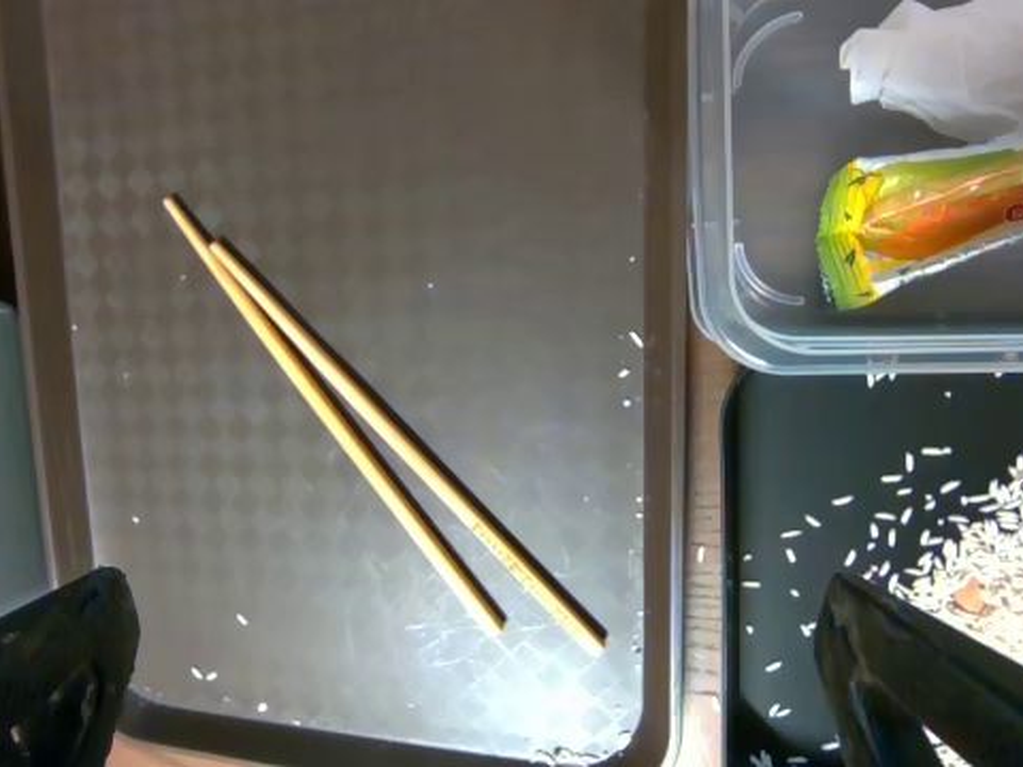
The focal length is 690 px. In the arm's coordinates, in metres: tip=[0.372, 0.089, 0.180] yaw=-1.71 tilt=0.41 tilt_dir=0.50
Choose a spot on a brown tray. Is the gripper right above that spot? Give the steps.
Brown tray: at (111, 320)
Spot straight below the gripper: (588, 423)
Error right in the image ≈ -0.226 m
Error up in the image ≈ 0.038 m
Image right, in the arm's axes = (cos(yaw), sin(yaw)) = (cos(-1.71), sin(-1.71)) = (-0.139, -0.990)
Image up, in the arm's axes = (-sin(yaw), cos(yaw)) = (0.990, -0.139)
Move = error right × image right + error up × image up = -0.226 × (-0.139, -0.990) + 0.038 × (0.990, -0.139) = (0.069, 0.218) m
New position = tip + move = (0.372, 0.089) + (0.069, 0.218) = (0.441, 0.307) m
Distance to move = √(0.069² + 0.218²) = 0.229 m
Lined up (within 0.02 m)? 0.229 ≥ 0.02, so no
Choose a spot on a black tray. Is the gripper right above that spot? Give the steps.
Black tray: at (793, 469)
Spot straight below the gripper: (588, 423)
Error right in the image ≈ 0.077 m
Error up in the image ≈ -0.014 m
Image right, in the arm's axes = (cos(yaw), sin(yaw)) = (cos(-1.71), sin(-1.71)) = (-0.139, -0.990)
Image up, in the arm's axes = (-sin(yaw), cos(yaw)) = (0.990, -0.139)
Move = error right × image right + error up × image up = 0.077 × (-0.139, -0.990) + (-0.014) × (0.990, -0.139) = (-0.025, -0.074) m
New position = tip + move = (0.372, 0.089) + (-0.025, -0.074) = (0.347, 0.015) m
Distance to move = √((-0.025)² + (-0.074)²) = 0.078 m
Lined up (within 0.02 m)? 0.078 ≥ 0.02, so no
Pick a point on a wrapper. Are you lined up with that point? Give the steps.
Wrapper: at (985, 214)
Spot straight below the gripper: (588, 423)
Error right in the image ≈ 0.124 m
Error up in the image ≈ 0.076 m
Image right, in the arm's axes = (cos(yaw), sin(yaw)) = (cos(-1.71), sin(-1.71)) = (-0.139, -0.990)
Image up, in the arm's axes = (-sin(yaw), cos(yaw)) = (0.990, -0.139)
Move = error right × image right + error up × image up = 0.124 × (-0.139, -0.990) + 0.076 × (0.990, -0.139) = (0.058, -0.133) m
New position = tip + move = (0.372, 0.089) + (0.058, -0.133) = (0.430, -0.044) m
Distance to move = √(0.058² + (-0.133)²) = 0.145 m
Lined up (within 0.02 m)? 0.145 ≥ 0.02, so no
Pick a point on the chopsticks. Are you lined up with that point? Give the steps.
Chopsticks: at (367, 461)
Spot straight below the gripper: (588, 423)
Error right in the image ≈ -0.095 m
Error up in the image ≈ -0.021 m
Image right, in the arm's axes = (cos(yaw), sin(yaw)) = (cos(-1.71), sin(-1.71)) = (-0.139, -0.990)
Image up, in the arm's axes = (-sin(yaw), cos(yaw)) = (0.990, -0.139)
Move = error right × image right + error up × image up = -0.095 × (-0.139, -0.990) + (-0.021) × (0.990, -0.139) = (-0.008, 0.097) m
New position = tip + move = (0.372, 0.089) + (-0.008, 0.097) = (0.364, 0.186) m
Distance to move = √((-0.008)² + 0.097²) = 0.097 m
Lined up (within 0.02 m)? 0.097 ≥ 0.02, so no
